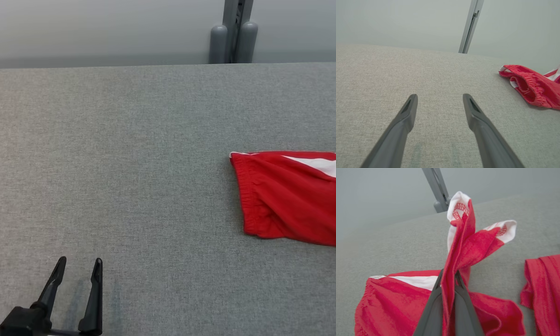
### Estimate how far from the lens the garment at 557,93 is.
about 23.8 cm

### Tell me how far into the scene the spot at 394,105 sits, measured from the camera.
about 18.1 cm

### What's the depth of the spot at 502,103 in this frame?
about 23.3 cm

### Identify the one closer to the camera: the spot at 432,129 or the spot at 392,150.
the spot at 392,150

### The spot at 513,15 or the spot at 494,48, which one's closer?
the spot at 513,15

